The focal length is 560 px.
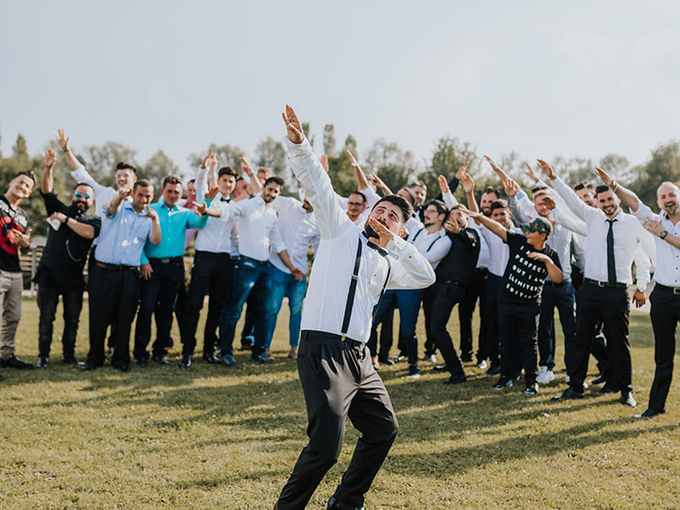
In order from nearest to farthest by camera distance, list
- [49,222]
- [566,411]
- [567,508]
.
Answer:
1. [567,508]
2. [566,411]
3. [49,222]

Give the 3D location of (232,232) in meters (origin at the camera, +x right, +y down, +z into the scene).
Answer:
(-1.69, -0.35, 8.87)

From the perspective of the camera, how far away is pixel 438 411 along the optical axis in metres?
6.31

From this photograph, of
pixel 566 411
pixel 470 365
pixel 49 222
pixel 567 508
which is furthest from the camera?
pixel 470 365

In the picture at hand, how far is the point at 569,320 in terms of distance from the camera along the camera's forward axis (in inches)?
303

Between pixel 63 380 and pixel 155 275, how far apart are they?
179 centimetres

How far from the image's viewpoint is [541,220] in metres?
6.89

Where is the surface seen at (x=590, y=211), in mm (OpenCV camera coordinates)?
(3195, -554, 6980)

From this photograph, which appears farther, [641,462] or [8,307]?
[8,307]

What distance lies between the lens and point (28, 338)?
10.0 metres

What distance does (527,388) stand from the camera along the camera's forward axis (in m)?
7.15

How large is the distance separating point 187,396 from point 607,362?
5601 mm

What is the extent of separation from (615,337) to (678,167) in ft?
156

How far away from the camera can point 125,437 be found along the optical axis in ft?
17.2

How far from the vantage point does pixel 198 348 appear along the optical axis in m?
9.71

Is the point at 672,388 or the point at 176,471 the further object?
the point at 672,388

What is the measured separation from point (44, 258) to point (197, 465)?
463 centimetres

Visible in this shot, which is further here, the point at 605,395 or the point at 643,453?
the point at 605,395

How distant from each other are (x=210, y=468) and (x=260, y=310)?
4.24 metres

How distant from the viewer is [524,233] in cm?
726

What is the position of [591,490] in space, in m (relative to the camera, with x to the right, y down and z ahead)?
(2.00, 1.87, 4.31)

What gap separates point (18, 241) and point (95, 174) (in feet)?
238

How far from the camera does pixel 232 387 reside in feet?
23.4
